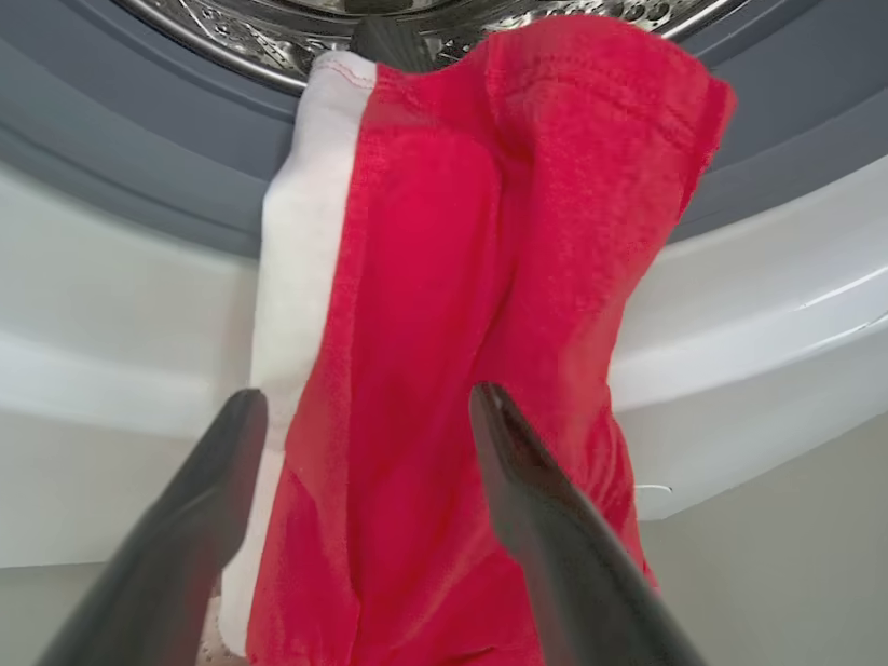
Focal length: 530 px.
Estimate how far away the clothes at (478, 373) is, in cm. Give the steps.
Actual size ≈ 9.2 cm
Endpoints: (253, 341), (610, 393)
Size in the image = sqrt((610 - 253)^2 + (393 - 341)^2) = 361 px
Distance from the camera = focal length * actual size / size in the image = 530 * 9.2 / 361 = 13.5 cm
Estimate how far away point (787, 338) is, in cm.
19.2
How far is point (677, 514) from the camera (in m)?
0.431
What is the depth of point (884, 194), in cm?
15.8
